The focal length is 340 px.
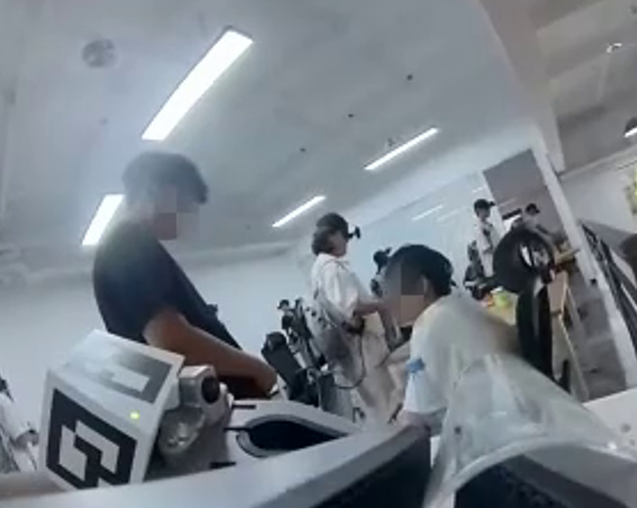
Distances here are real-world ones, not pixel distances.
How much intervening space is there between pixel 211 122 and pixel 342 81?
164.9cm

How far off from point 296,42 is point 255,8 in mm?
647

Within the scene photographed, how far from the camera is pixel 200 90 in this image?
228.9 centimetres

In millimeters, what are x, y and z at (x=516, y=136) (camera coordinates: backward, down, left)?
(-4471, -1848, -2881)

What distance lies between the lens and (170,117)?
8.105 feet

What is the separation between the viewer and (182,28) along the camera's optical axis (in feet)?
8.94

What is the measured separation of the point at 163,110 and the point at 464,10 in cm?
311.0

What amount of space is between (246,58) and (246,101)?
0.74m

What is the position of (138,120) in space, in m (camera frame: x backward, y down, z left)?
(-3.652, -1.371, 1.963)

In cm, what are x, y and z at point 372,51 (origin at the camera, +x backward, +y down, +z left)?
(-363.0, -230.6, -48.7)

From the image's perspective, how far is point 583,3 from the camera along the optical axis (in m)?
2.74

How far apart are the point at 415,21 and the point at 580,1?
2.08 meters

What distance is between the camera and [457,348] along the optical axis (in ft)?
2.83

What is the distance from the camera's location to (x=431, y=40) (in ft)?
11.65

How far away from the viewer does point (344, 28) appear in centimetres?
322.1

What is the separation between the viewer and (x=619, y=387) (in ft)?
4.75

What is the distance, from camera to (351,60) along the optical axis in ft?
12.27
